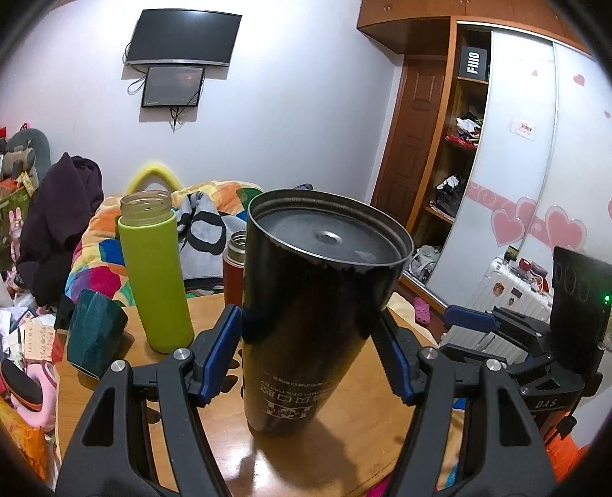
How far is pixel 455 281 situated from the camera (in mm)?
1258

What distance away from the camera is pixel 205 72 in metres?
1.15

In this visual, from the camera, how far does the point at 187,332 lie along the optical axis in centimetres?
24.1

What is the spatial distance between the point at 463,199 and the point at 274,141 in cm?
142.8

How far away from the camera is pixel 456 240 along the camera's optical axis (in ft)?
4.07

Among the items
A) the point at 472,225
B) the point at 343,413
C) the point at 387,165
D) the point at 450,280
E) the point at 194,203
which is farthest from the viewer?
the point at 387,165

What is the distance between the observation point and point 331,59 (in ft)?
5.06

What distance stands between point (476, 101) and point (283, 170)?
5.610ft

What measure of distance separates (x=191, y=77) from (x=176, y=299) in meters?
1.56

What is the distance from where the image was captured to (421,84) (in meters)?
1.72

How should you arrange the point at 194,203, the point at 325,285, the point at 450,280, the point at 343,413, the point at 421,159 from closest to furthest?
1. the point at 325,285
2. the point at 343,413
3. the point at 194,203
4. the point at 450,280
5. the point at 421,159

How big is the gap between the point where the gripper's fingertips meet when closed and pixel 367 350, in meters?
0.21

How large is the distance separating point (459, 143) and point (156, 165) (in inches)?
78.85

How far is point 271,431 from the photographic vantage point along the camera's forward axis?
141 millimetres

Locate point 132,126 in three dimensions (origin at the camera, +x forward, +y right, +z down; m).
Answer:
(1.084, -1.149, -0.796)

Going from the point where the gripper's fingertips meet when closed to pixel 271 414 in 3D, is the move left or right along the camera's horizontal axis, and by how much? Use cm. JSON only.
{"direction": "left", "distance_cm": 2.1}

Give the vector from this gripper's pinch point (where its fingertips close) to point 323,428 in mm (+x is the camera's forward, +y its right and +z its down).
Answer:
(50, 17, 143)

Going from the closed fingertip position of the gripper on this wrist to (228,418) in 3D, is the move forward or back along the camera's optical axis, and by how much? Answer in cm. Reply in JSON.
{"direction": "forward", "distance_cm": 4.4}

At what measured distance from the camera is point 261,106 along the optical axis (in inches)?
59.51

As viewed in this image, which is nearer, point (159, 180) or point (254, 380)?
point (254, 380)

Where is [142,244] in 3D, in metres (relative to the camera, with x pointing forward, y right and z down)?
(0.170, -0.144, -0.003)

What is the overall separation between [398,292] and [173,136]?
1902 mm

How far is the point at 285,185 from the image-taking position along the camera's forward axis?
1.98 meters

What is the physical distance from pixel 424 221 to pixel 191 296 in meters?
1.59

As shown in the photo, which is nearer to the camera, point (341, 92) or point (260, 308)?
point (260, 308)

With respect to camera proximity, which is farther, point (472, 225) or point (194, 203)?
point (472, 225)

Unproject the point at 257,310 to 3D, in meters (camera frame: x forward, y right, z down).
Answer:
(0.084, -0.018, 0.023)
